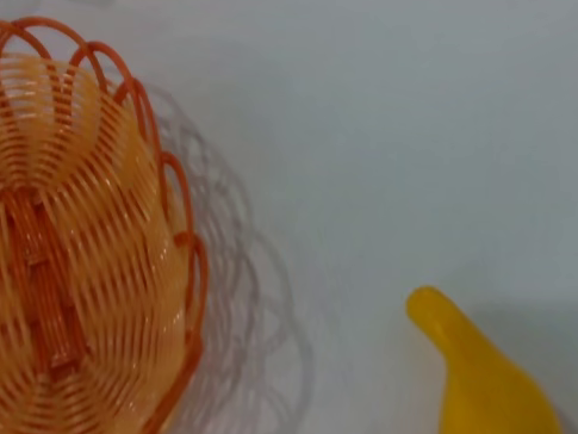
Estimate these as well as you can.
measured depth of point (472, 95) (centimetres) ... 27.2
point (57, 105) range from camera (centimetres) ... 28.3
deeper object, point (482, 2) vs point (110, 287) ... point (482, 2)
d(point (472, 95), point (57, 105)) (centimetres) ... 16.0
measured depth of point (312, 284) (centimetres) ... 24.6
